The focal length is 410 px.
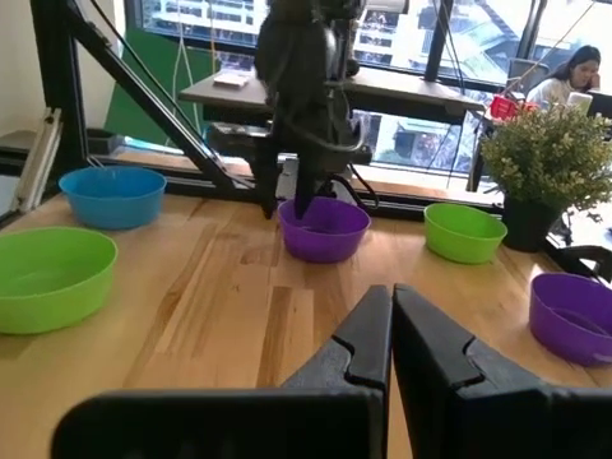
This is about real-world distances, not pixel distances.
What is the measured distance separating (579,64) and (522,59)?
0.837 m

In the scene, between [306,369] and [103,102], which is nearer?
[306,369]

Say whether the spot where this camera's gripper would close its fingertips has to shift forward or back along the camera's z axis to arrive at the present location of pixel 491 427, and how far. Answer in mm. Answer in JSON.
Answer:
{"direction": "back", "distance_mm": 62}

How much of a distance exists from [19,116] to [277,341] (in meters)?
3.742

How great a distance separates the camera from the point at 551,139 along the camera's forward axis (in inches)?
19.87

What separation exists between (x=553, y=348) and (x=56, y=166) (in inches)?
26.48

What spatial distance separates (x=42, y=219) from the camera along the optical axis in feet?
1.778

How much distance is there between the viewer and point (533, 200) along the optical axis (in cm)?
54.5

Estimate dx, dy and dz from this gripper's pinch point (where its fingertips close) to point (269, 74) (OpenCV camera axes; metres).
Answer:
(-0.053, -0.149, 0.246)

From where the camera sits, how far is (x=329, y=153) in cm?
40.5

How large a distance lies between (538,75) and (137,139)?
3119mm

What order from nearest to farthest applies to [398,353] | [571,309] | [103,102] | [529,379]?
[529,379] → [398,353] → [571,309] → [103,102]

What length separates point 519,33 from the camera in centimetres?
311.7

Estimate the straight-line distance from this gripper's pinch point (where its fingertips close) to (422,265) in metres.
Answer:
0.445

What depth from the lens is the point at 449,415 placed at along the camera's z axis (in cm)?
5.9

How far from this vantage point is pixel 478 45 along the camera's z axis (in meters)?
3.174

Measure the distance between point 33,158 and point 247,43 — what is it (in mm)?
2904

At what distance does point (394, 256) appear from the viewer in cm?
54.9

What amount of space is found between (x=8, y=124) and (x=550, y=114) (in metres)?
3.749

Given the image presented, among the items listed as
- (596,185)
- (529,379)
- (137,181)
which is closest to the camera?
(529,379)

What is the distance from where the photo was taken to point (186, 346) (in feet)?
1.198

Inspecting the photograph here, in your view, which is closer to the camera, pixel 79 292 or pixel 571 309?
pixel 79 292

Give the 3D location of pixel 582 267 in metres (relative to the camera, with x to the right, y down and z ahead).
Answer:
(0.393, 0.054, 0.544)

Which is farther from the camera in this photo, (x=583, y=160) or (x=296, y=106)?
(x=583, y=160)

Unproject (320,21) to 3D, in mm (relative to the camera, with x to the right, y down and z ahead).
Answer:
(14, -182, 361)

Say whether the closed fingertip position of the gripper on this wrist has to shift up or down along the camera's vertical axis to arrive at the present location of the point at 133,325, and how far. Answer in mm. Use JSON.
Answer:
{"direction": "down", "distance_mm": 66}

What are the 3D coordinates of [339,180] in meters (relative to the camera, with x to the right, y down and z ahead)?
(0.056, -0.079, 0.662)
